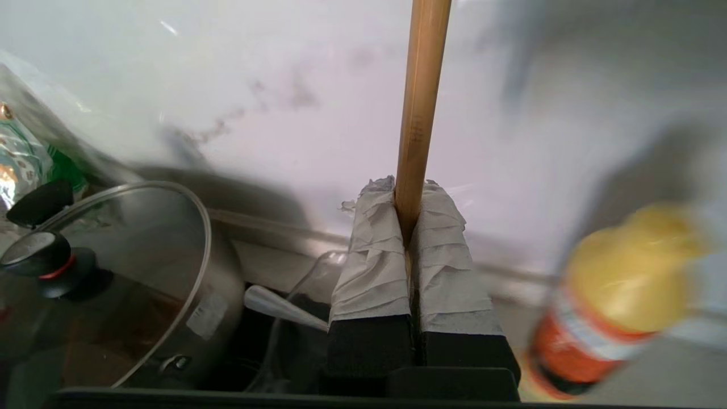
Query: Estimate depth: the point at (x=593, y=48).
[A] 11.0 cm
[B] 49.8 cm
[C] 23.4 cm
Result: C
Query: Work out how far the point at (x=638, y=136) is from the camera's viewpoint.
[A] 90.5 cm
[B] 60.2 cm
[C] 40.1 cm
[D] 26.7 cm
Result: D
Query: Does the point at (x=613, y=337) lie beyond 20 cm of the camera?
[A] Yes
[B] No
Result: A
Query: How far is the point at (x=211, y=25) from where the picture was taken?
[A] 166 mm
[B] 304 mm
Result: B
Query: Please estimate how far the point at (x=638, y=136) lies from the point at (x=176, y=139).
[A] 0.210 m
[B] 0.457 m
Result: B
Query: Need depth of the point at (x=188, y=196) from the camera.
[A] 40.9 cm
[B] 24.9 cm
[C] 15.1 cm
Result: A
